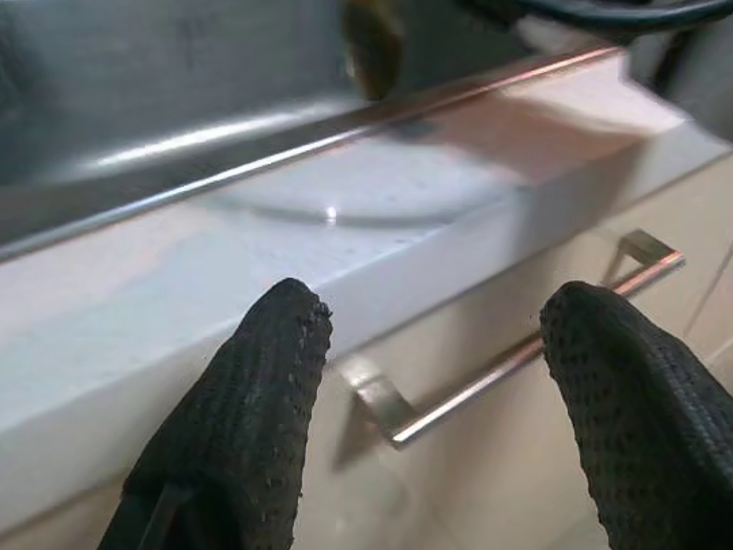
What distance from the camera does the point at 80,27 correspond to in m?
0.47

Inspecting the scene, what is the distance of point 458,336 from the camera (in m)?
0.24

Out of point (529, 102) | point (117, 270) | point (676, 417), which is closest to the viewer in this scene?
point (676, 417)

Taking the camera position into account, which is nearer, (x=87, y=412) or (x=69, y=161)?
(x=87, y=412)

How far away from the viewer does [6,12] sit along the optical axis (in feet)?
1.41

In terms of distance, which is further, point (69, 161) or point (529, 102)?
point (69, 161)

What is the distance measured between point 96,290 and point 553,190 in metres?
0.16

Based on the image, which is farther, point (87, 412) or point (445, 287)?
point (445, 287)

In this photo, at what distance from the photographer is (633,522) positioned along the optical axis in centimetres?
6.8

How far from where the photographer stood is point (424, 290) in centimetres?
19.6

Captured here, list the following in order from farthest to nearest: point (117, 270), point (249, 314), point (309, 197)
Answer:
point (309, 197) → point (117, 270) → point (249, 314)

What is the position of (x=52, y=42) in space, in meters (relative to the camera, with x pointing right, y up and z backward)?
(-0.262, 0.194, -0.458)

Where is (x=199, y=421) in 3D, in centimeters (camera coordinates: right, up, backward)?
(-2.0, -1.8, -6.6)

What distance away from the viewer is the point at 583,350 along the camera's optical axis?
0.08 meters

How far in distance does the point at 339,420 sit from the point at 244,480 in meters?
0.17

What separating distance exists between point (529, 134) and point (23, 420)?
0.665ft

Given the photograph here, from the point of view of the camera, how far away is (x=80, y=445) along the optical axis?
14.6 cm

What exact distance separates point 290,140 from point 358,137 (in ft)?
0.09

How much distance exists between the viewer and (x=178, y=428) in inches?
2.60

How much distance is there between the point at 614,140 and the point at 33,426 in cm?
23.0

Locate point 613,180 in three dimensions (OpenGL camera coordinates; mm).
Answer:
(108, 41, -235)

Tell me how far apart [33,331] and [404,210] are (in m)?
0.12

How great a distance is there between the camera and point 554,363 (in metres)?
0.10
